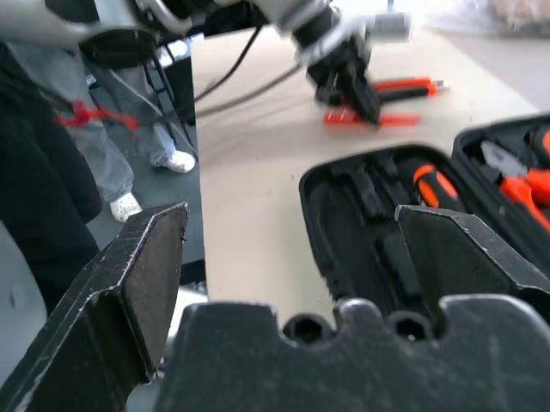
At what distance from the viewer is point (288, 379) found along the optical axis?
41 millimetres

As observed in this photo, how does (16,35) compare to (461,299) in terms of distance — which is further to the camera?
(16,35)

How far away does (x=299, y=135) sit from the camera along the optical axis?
39.6 centimetres

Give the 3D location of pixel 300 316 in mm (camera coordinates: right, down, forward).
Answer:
(5, 18, 55)

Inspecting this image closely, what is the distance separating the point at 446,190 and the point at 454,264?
229 mm

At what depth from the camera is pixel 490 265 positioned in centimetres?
6.4

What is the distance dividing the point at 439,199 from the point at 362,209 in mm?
61

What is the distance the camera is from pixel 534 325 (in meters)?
0.048

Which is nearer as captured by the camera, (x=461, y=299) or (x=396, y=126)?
(x=461, y=299)

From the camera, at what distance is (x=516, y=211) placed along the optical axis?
25.6 centimetres

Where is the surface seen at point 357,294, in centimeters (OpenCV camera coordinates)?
(6.2, 6.6, 24.8)

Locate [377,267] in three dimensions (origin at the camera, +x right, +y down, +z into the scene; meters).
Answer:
(0.081, 0.049, 0.263)

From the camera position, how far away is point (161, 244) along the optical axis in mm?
78

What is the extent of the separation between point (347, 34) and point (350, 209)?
161 millimetres

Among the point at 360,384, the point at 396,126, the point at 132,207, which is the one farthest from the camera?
the point at 132,207

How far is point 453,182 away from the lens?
0.290m

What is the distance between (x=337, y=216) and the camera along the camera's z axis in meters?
0.299

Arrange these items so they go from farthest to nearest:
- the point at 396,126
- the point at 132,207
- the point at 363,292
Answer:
the point at 132,207 > the point at 396,126 > the point at 363,292

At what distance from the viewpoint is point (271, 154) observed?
38.0cm

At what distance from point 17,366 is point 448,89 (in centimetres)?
47.6

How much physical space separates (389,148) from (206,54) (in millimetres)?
391

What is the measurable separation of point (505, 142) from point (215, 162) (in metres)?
0.285

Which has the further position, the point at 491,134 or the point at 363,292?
the point at 491,134
